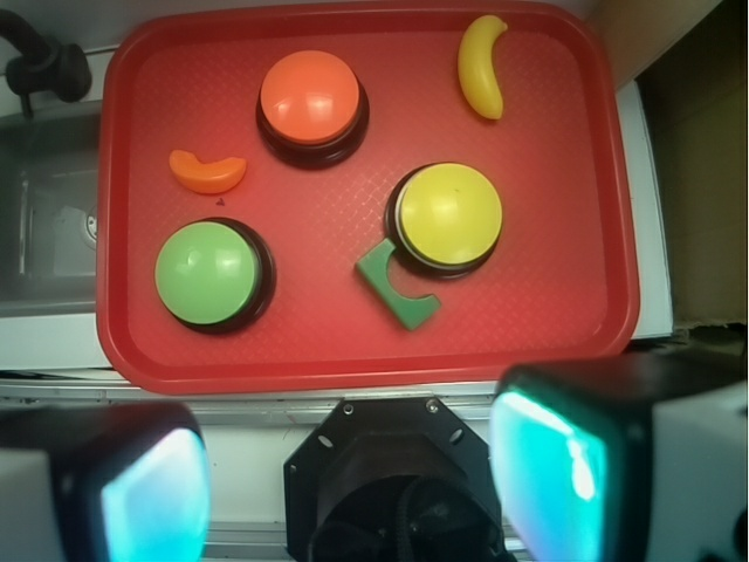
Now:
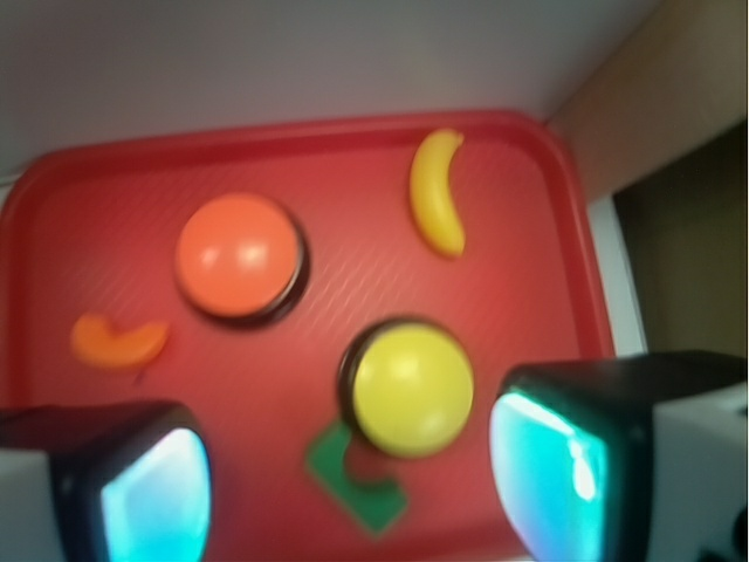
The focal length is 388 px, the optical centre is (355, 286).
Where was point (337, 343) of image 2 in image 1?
[386, 186]
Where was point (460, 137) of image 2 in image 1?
[504, 24]
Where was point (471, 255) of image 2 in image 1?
[508, 122]
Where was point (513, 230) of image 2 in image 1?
[547, 107]
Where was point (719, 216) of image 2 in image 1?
[726, 94]
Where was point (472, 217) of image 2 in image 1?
[511, 93]
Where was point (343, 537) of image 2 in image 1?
[379, 345]
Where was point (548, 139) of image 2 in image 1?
[583, 31]
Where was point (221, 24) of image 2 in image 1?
out of view
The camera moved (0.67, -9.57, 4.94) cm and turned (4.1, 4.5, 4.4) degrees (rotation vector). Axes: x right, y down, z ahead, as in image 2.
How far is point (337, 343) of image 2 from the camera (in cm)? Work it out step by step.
Match in image 1: (386, 186)
Lens distortion: small
With the camera's turn undone = (386, 186) rotated by (-4.1, -4.5, -4.4) degrees = (349, 214)
Disparity in y = 214 - 343 = -129 px
Pixels from centre = 214 - 286 = -72 px
Depth = (focal length · move down - pixels from centre · move ahead) / disparity = (388 · (-9.57) - (-72) · 4.94) / (-129) = (-3713.16 - (-355.68)) / (-129) = -3357.48 / (-129) = 26.0 cm
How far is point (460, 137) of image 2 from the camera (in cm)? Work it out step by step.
Match in image 1: (504, 24)
Lens distortion: too large to triangulate
Estimated depth ≈ 28.4 cm
